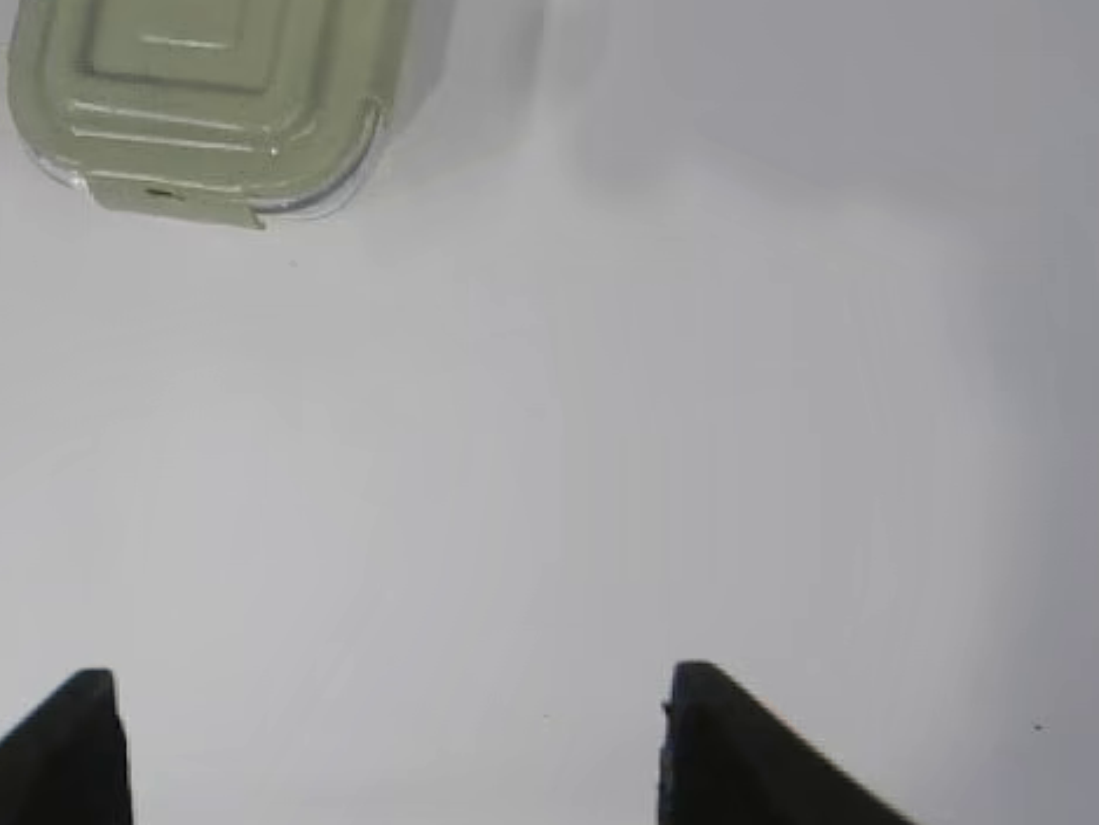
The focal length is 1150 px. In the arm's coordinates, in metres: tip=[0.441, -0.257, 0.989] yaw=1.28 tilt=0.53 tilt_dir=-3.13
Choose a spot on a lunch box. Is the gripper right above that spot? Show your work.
Lunch box: at (209, 90)
Going straight down, the gripper lands at: (503, 651)
Error right in the image: about -0.070 m
Error up in the image: about 0.146 m
Image right, in the arm's axes = (cos(yaw), sin(yaw)) = (cos(1.28), sin(1.28)) = (0.287, 0.958)
Image up, in the arm's axes = (-sin(yaw), cos(yaw)) = (-0.958, 0.287)
Move = error right * image right + error up * image up = -0.070 * (0.287, 0.958) + 0.146 * (-0.958, 0.287) = (-0.160, -0.025) m
Target = tip + move = (0.441, -0.257) + (-0.160, -0.025) = (0.281, -0.282) m
Length of the move = sqrt((-0.160)^2 + (-0.025)^2) = 0.162 m
Lined up (within 0.02 m)? 0.162 >= 0.02, so no
